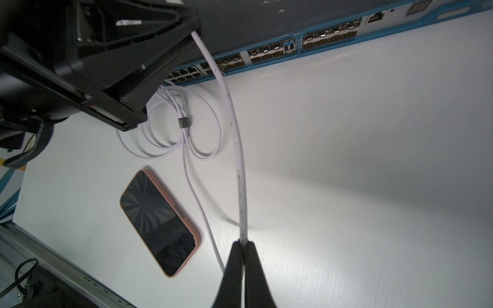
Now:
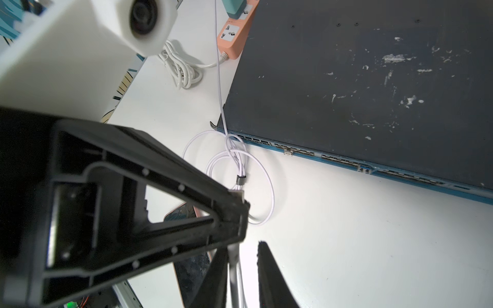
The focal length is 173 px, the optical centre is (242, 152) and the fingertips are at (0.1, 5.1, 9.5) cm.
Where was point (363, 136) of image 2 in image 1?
[276, 11]
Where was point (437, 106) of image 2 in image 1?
out of view
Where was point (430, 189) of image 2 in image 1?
[355, 42]
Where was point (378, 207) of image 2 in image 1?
[317, 83]
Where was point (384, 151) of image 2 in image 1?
[298, 14]
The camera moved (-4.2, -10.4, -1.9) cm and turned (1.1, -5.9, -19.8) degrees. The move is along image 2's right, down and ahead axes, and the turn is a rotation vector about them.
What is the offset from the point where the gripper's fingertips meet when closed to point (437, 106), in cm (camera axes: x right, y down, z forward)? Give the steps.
Same point in image 1: out of view, so can't triangulate
Estimated depth: about 19.4 cm
Right of the camera: about 22.0 cm
Down from the camera: about -4.8 cm
Offset = (right, down, depth) - fingertips = (22.0, -4.8, 19.4) - (0.1, 5.1, 9.5) = (21.9, -9.9, 9.9) cm
Would closing now pinch that exact spot? no
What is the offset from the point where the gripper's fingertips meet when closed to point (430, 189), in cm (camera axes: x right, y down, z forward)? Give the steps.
Same point in image 1: (355, 42)
Lens distortion: small, but non-square pixels can throw off triangulation
Estimated depth: about 21.1 cm
Right of the camera: about 23.0 cm
Down from the camera: about 4.2 cm
Offset = (right, down, depth) - fingertips = (23.0, 4.2, 21.1) - (0.1, 5.1, 9.5) = (22.9, -0.9, 11.6) cm
Would closing now pinch that exact spot? no
